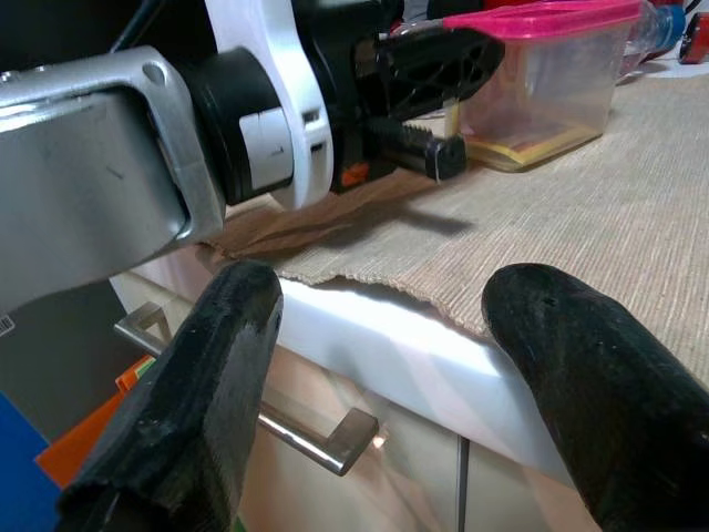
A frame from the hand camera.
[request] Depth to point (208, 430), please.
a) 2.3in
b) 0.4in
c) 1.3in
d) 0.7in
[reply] a)
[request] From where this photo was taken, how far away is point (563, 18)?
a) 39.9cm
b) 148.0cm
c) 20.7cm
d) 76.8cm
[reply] c)
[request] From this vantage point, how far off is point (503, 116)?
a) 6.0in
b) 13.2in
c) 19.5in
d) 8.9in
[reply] d)
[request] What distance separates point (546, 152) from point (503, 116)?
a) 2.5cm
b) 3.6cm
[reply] b)
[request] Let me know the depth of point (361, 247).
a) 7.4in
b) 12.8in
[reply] a)
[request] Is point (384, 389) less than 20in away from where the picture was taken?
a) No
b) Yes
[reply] b)
